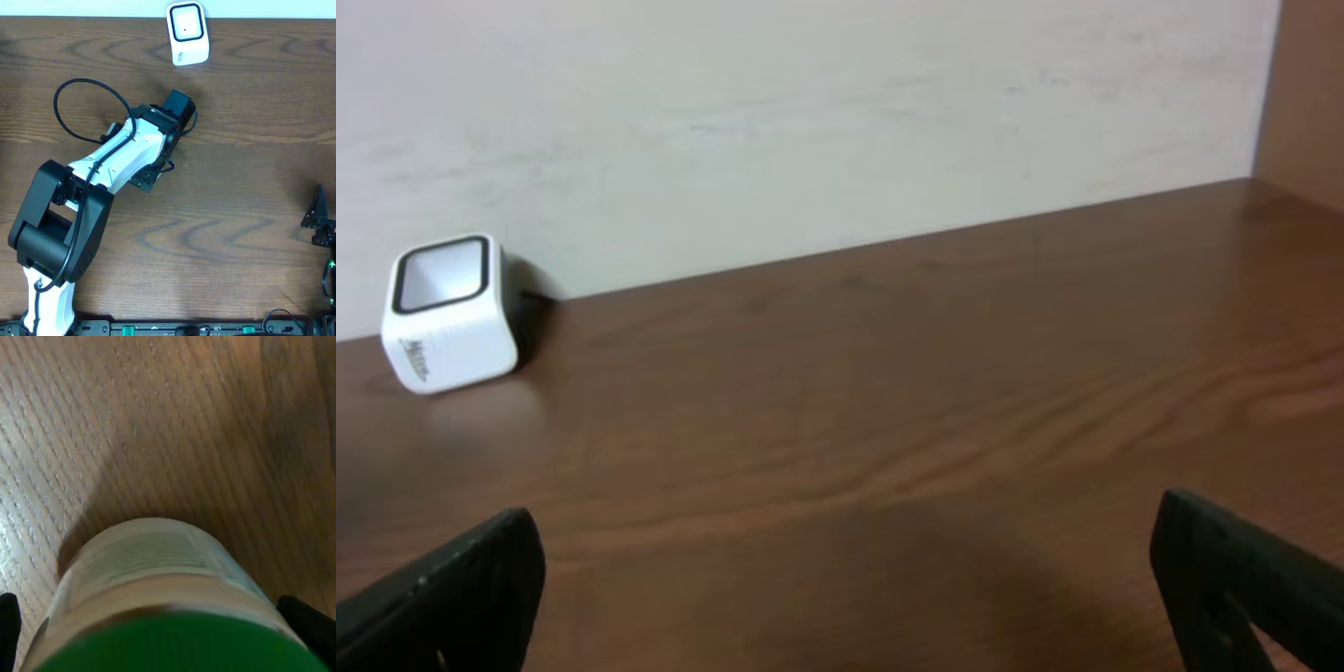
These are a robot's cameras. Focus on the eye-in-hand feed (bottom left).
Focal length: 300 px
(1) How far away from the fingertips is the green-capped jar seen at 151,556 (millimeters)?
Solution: About 24 mm
